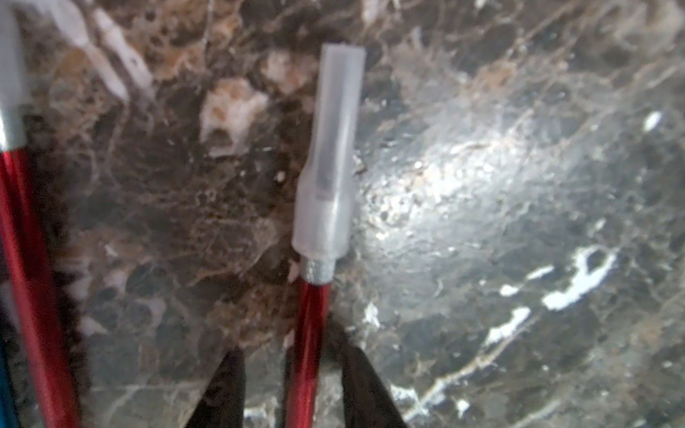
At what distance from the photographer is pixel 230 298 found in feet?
0.292

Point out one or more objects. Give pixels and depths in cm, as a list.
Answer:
- marble table (584, 127): 8.8 cm
- carving knife (313, 297): 8.6 cm

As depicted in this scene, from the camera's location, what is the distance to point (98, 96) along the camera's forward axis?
6.3 cm

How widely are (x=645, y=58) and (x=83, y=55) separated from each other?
0.392 feet

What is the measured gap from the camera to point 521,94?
0.081 metres

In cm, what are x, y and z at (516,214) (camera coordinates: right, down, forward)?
(4.2, -0.1, 9.5)

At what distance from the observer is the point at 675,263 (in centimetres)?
11.2

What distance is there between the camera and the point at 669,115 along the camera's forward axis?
0.299 ft

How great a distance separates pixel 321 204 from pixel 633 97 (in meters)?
0.076

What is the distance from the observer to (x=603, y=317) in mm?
116

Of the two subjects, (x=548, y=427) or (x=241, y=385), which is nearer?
(x=241, y=385)

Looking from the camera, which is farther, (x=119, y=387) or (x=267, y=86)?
(x=119, y=387)

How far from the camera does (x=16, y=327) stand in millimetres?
81

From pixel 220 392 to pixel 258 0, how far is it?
0.255ft

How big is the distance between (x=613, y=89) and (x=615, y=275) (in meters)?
0.050

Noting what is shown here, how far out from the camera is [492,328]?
11.0 cm

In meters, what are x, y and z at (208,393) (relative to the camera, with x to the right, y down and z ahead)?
(-0.030, 0.037, 0.078)

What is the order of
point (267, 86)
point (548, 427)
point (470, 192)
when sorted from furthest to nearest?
point (548, 427)
point (470, 192)
point (267, 86)
